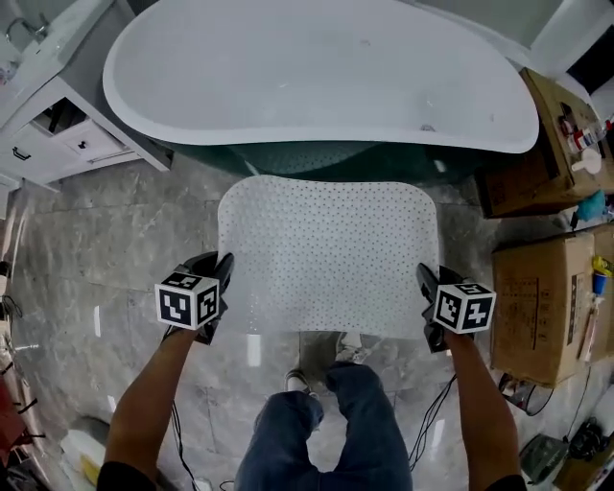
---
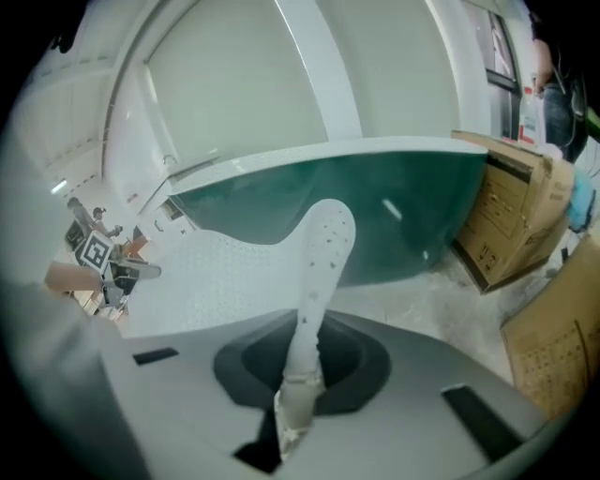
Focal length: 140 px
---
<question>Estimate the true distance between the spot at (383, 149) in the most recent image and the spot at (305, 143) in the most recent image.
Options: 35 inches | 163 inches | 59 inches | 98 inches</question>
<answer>35 inches</answer>
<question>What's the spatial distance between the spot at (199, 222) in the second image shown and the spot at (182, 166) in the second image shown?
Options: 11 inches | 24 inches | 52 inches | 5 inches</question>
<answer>24 inches</answer>
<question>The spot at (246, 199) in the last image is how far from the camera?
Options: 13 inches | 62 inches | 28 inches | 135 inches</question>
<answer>13 inches</answer>
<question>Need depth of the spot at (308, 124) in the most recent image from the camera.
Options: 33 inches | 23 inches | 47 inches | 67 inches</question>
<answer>33 inches</answer>
